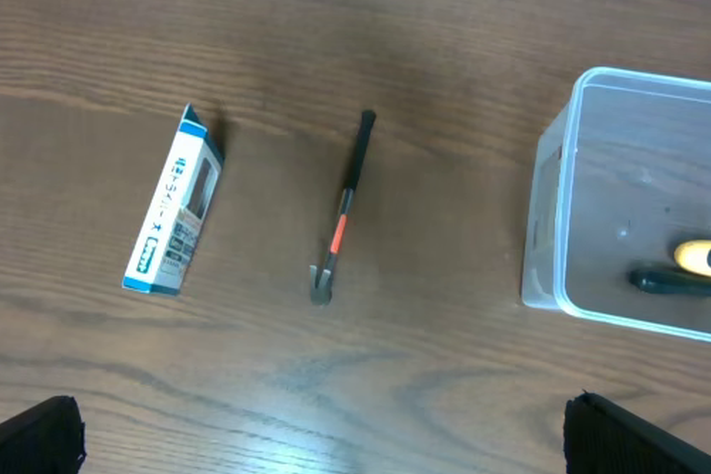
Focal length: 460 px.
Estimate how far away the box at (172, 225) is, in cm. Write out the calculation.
True span ~ 12.9 cm
Edge pixels: (148, 293), (206, 133)
Apparent span = sqrt((206 - 148)**2 + (293 - 133)**2) = 170 px
Depth = focal length * true span / apparent span = 460 * 12.9 / 170 = 34.9 cm
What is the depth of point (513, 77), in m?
0.44
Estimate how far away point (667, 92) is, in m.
0.34
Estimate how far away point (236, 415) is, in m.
0.39
